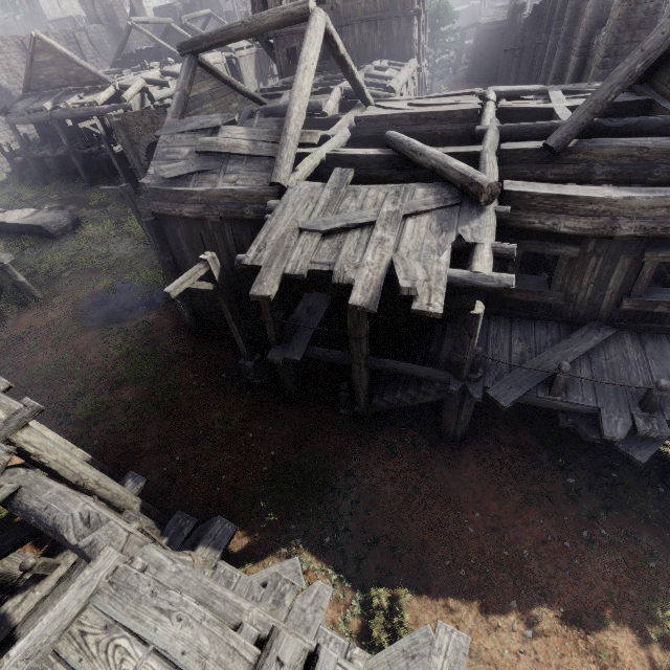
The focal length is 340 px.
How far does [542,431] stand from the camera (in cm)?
891

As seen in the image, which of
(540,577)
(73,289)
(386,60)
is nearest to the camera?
(540,577)

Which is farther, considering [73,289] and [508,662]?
[73,289]

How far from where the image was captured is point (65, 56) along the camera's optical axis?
22.5m

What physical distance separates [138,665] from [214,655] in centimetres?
71

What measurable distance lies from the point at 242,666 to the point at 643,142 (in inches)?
455

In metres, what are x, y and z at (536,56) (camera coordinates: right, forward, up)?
(16.12, 26.80, 22.32)

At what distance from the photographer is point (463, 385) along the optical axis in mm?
7242

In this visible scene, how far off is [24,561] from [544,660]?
9.07 m

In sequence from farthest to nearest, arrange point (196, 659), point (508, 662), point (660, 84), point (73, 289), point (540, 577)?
point (73, 289)
point (660, 84)
point (540, 577)
point (508, 662)
point (196, 659)

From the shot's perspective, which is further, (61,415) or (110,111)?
(110,111)

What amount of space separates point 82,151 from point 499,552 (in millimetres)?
33259

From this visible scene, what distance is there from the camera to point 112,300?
15.4 meters

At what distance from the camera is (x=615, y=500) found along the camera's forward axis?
24.6 feet

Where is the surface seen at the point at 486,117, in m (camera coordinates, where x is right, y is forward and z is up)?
(4.54, 10.05, 6.52)

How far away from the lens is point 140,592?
11.9ft

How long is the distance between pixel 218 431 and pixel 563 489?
29.7ft

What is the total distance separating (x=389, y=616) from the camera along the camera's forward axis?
6652 mm

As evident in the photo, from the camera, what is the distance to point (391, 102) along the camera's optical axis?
13703 millimetres

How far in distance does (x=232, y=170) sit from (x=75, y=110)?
22764 millimetres

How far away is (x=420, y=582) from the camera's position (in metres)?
6.93

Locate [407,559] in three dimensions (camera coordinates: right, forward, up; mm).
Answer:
(1573, 7242, -4855)

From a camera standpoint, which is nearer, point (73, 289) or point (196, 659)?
point (196, 659)
